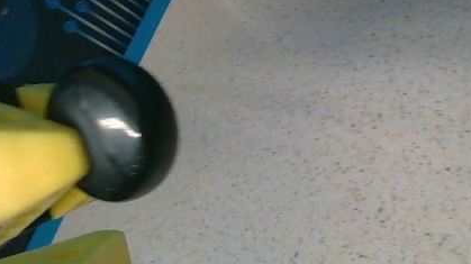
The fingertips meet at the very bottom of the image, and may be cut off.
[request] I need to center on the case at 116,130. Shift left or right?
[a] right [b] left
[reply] b
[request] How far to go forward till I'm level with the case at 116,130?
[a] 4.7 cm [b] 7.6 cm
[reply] a
